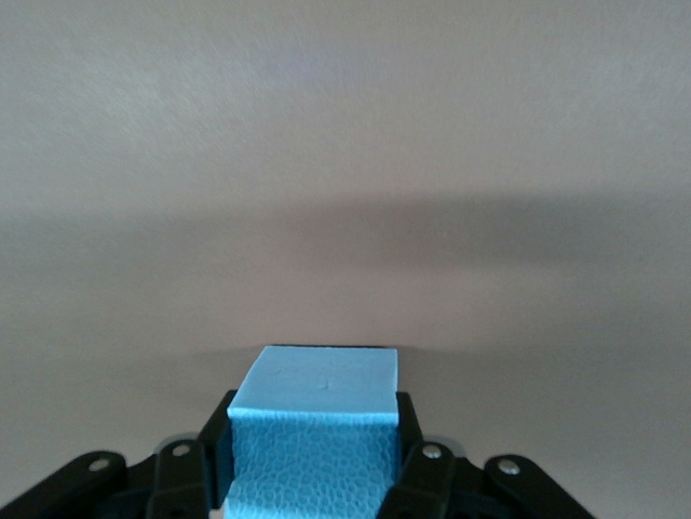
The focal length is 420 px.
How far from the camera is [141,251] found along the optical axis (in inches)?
7.30

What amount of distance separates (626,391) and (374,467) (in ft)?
0.454

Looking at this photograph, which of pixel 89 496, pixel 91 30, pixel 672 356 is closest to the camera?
pixel 89 496

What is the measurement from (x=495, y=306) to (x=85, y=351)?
0.635 feet

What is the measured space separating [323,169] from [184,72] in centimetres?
6.8

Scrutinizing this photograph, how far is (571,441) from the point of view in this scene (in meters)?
0.205

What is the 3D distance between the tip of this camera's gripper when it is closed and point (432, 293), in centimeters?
7.0

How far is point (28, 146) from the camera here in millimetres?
175

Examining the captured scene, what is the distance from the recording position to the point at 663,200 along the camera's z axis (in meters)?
0.176

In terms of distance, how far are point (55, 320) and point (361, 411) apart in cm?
15.4

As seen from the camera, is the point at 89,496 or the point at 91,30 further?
the point at 91,30

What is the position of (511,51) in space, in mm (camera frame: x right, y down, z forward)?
(64, -82, 163)

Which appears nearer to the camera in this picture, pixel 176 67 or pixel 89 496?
pixel 89 496

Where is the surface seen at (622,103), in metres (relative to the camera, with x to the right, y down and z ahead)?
(0.110, -0.064, 0.167)

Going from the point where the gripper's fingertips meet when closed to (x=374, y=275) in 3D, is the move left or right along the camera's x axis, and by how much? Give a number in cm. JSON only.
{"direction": "right", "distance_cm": 2.2}

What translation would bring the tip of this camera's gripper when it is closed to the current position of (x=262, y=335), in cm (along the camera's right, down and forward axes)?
(-2.9, -2.5, 3.0)

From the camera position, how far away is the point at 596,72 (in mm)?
164

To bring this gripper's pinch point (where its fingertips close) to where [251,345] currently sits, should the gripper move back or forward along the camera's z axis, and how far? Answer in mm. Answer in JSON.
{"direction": "forward", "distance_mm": 32}

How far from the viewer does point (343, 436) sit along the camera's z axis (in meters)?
0.137

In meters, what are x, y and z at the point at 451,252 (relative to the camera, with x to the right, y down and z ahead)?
(0.045, -0.004, 0.183)

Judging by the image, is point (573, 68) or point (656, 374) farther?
point (656, 374)

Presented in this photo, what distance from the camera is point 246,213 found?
0.180 m

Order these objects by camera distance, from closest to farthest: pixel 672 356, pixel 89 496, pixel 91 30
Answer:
1. pixel 89 496
2. pixel 91 30
3. pixel 672 356

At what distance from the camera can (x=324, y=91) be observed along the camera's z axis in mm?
168

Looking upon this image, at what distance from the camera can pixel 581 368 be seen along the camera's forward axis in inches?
7.67

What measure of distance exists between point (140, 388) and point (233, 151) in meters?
0.123

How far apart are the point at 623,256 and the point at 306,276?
14.0 centimetres
